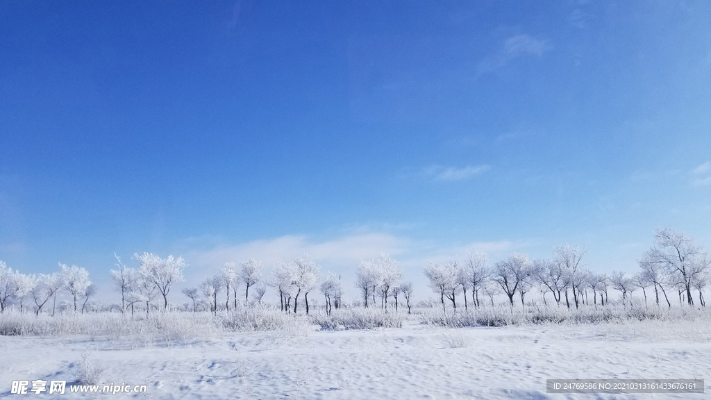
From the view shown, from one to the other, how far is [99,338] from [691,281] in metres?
49.9

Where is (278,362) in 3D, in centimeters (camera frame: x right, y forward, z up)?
(-162, 740, -340)

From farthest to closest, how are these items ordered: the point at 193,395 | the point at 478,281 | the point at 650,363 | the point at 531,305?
1. the point at 478,281
2. the point at 531,305
3. the point at 650,363
4. the point at 193,395

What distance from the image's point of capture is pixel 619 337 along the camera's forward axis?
11.4 m

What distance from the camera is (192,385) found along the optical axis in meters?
6.30

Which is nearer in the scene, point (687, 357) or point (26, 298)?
point (687, 357)

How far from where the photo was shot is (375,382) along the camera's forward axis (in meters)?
6.23

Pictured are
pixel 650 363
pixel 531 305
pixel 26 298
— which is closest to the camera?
pixel 650 363

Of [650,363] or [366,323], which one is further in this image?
[366,323]

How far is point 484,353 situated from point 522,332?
593 centimetres

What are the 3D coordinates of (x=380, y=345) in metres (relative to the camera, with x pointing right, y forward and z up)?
(0.71, 9.86, -4.06)

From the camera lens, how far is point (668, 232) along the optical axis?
117 ft

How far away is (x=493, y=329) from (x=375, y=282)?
96.9ft

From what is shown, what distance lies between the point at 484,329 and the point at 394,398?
36.6 ft

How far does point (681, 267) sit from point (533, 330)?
32.6m

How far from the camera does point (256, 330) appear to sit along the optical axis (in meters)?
13.0

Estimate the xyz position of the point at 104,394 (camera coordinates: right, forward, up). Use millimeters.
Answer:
(-4250, 5977, -3298)

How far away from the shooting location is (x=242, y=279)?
173ft

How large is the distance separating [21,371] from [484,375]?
9.32 m

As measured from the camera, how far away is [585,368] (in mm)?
6957

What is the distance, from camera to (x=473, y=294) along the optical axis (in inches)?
1766

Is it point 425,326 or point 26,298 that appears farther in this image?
point 26,298

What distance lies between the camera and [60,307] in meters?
71.2
